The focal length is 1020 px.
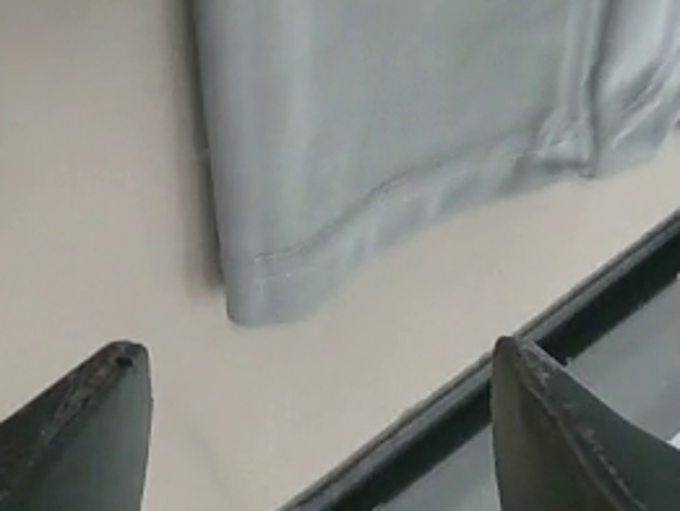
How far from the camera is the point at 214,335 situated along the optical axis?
253 millimetres

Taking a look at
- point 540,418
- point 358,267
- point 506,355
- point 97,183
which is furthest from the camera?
point 358,267

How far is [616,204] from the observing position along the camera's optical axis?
34.0cm

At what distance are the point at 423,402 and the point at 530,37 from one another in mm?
130

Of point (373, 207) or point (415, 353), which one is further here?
point (415, 353)

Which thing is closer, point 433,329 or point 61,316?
point 61,316

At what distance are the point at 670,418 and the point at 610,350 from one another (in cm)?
9.1

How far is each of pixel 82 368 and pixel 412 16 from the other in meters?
0.132

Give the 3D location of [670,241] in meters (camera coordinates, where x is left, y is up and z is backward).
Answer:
(-0.125, 0.006, -0.388)

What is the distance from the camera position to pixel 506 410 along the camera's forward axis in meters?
0.133

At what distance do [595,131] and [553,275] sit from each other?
0.061 metres

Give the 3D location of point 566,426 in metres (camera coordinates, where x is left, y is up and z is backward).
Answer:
(-0.024, -0.018, -0.108)

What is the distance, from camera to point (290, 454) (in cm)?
30.5

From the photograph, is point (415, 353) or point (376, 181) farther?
point (415, 353)

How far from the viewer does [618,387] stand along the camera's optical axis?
0.416 meters

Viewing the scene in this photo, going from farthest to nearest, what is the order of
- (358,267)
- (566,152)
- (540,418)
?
(566,152) → (358,267) → (540,418)

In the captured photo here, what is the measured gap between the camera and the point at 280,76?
21.7cm

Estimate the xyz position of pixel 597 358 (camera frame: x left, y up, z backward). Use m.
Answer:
(-0.098, -0.039, -0.393)

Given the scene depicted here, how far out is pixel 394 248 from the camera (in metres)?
0.276

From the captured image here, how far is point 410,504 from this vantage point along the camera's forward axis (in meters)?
0.366

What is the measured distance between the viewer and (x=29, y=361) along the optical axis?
220 millimetres

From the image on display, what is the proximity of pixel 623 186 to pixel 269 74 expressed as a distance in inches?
6.38

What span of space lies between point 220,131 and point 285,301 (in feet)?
0.164
